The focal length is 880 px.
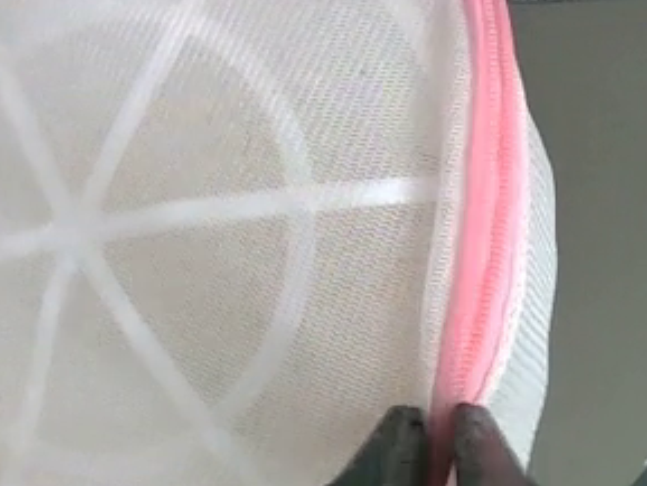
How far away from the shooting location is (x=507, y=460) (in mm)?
111

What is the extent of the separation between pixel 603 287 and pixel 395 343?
8.00 inches

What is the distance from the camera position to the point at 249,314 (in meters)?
0.150

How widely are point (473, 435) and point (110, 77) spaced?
91 millimetres

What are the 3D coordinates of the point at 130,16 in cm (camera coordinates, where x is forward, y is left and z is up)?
(16.3, 3.3, 4.0)

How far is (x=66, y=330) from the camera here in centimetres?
16.6

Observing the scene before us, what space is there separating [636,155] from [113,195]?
234 millimetres

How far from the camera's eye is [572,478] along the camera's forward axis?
30.7cm

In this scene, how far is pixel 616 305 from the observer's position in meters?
0.321

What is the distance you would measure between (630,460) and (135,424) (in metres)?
0.220

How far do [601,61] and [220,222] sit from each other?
0.229m

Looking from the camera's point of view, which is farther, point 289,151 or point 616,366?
point 616,366

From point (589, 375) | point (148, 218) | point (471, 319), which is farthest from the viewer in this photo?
point (589, 375)

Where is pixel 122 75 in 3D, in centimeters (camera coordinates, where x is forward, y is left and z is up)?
(16.2, 3.5, 2.9)

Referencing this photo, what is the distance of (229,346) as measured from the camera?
0.495 ft

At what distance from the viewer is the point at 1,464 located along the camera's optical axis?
0.580 ft

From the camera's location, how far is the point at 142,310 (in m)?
0.158

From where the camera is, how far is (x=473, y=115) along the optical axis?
0.461 feet

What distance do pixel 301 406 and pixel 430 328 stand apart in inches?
1.03

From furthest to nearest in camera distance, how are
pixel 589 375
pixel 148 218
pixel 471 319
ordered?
pixel 589 375 > pixel 148 218 > pixel 471 319

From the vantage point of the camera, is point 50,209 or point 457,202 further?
point 50,209

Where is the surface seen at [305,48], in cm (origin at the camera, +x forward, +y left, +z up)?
(15.0, 0.3, 3.2)

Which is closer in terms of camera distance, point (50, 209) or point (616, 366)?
point (50, 209)
